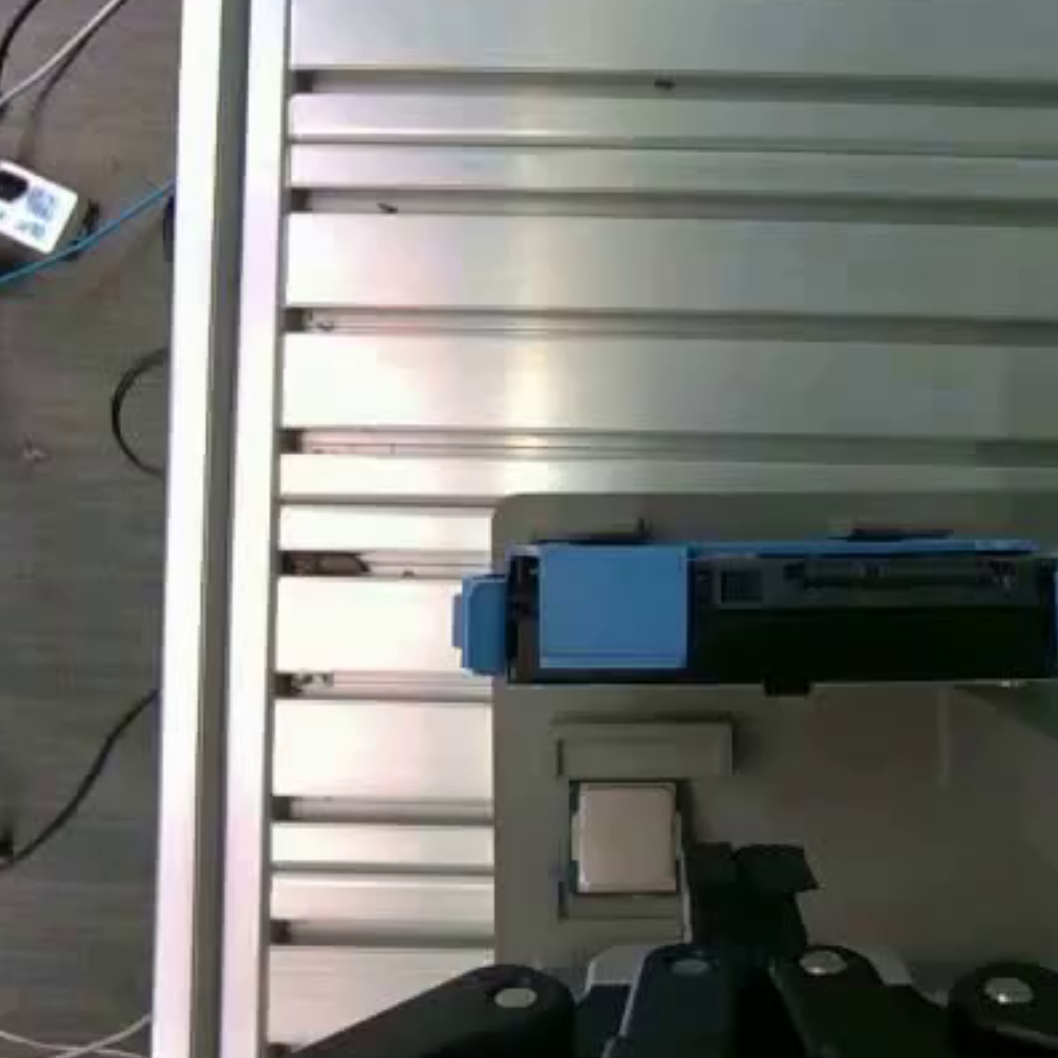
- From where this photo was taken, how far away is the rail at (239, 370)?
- Approximately 35 centimeters.
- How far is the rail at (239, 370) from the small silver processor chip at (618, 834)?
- About 19 centimeters.
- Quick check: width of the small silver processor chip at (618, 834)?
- About 3 centimeters across.
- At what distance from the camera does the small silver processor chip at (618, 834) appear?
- Estimated at 32 centimeters.
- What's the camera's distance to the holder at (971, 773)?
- Looks like 34 centimeters.
